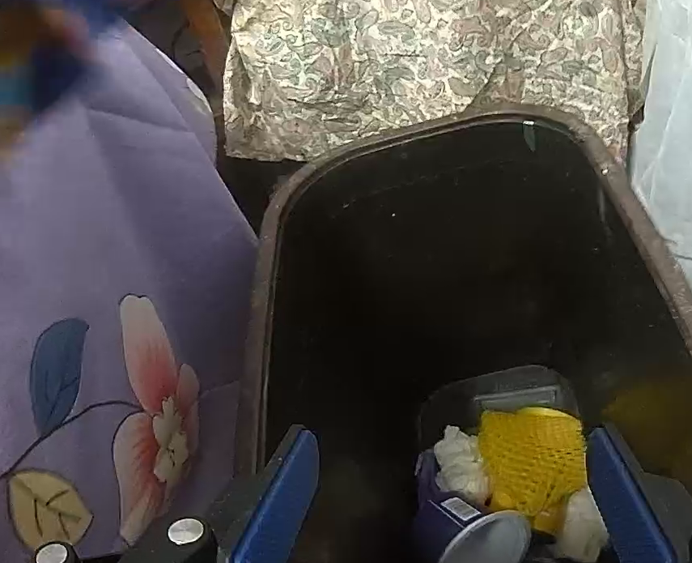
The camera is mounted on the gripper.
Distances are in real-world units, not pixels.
### Distance, the spot at (148, 436) to the spot at (310, 411)? Roughly is fine. Tell me briefly.
Estimated: 9 centimetres.

### Is the spot at (148, 436) more remote from the camera than the spot at (310, 411)?
No.

### Is it more than 60 centimetres from the camera to the spot at (349, 392)?
No.

### distance from camera to the spot at (663, 362)? Roughly is fine. Tell me briefly.
19 centimetres or so.

### depth of the spot at (388, 319)
Roughly is fine. Tell me briefly.
I'd estimate 43 centimetres.

### Next, the distance between the spot at (649, 60) and the spot at (349, 392). Roughly is fine. Tell me briefly.
roughly 39 centimetres

### How far from the spot at (663, 362) is the spot at (388, 319)? Roughly is fine. Tell me briefly.
Roughly 26 centimetres.

### Would the spot at (40, 200) be farther from the viewpoint than the spot at (649, 60)?
No.

